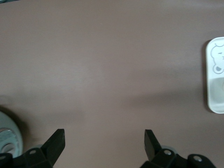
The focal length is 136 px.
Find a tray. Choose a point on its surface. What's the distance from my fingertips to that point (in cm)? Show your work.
Where the fingertips would meet: at (104, 136), depth ≈ 16.4 cm
Tray: at (216, 75), depth ≈ 39.8 cm
Forward = object depth - fingertip depth = 39.8 - 16.4 = 23.4 cm
Right of the fingertips ≈ 31.7 cm
Down from the fingertips ≈ -9.2 cm
Straight-line distance = sqrt(forward^2 + right^2 + down^2) = sqrt(23.4^2 + 31.7^2 + (-9.2)^2) = 40.5 cm
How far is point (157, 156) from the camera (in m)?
0.103
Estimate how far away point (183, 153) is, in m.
0.425
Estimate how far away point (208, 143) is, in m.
0.417
